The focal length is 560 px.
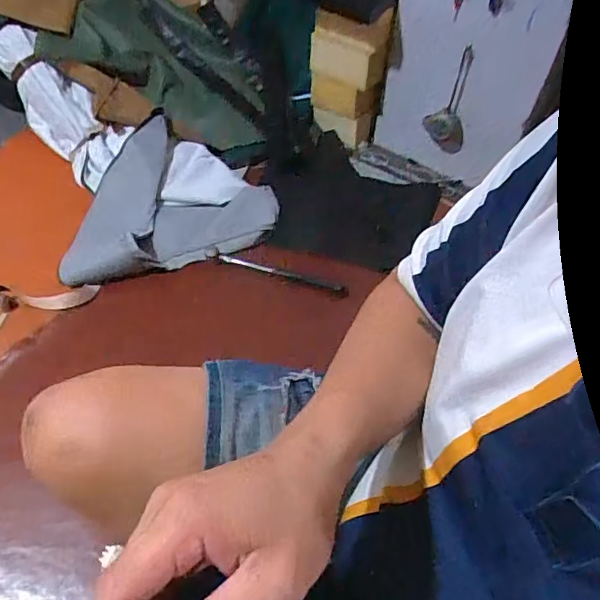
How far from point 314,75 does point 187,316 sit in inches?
23.15

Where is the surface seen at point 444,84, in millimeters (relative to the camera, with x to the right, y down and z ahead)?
(293, -438, 1130)

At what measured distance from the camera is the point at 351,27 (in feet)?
3.367

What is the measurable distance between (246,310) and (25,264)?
2.312 ft

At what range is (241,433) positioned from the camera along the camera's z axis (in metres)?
0.449

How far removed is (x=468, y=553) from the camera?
0.346m

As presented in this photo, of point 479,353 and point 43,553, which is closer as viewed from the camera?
point 479,353

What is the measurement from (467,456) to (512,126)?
942 millimetres

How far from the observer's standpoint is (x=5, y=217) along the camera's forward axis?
1321 mm

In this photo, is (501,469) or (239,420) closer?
(501,469)

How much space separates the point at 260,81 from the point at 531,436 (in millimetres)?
1153

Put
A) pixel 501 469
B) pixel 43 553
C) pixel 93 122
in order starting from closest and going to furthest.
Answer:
pixel 501 469, pixel 43 553, pixel 93 122

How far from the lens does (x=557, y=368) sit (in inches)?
10.98

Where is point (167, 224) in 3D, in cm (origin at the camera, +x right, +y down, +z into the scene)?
(-25.9, -14.8, 109.0)

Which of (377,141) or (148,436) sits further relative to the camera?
(377,141)

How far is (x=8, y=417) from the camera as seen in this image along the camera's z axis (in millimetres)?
862

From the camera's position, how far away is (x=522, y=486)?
300mm

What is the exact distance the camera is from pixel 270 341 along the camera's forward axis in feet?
3.322

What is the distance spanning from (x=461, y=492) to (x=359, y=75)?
0.967 meters

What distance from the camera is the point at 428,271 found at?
42.2cm

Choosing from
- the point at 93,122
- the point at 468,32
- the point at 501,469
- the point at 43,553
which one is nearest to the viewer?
the point at 501,469

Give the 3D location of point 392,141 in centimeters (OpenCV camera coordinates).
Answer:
(20.5, -35.0, 123.1)

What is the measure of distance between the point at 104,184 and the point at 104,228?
97 millimetres
